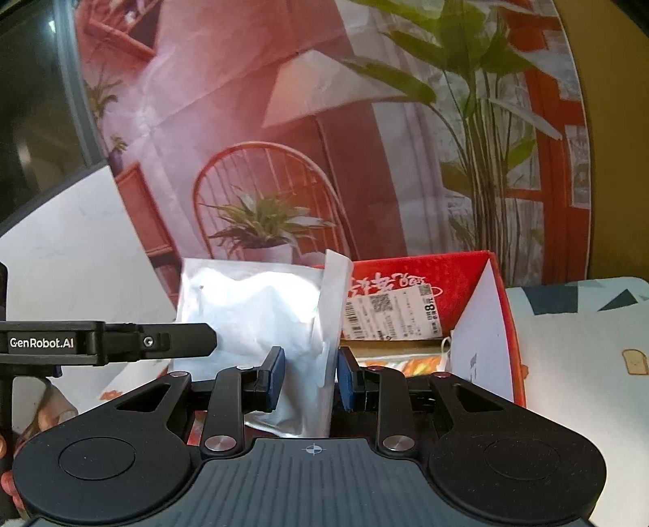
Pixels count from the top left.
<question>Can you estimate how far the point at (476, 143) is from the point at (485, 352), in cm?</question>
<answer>around 38.8 cm</answer>
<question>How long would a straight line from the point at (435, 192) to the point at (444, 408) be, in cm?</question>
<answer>around 52.0 cm</answer>
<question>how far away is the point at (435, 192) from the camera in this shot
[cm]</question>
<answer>around 50.8 cm</answer>
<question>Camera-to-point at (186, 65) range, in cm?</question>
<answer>around 53.5 cm</answer>
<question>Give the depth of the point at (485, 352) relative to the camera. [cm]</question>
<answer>around 21.9 cm</answer>
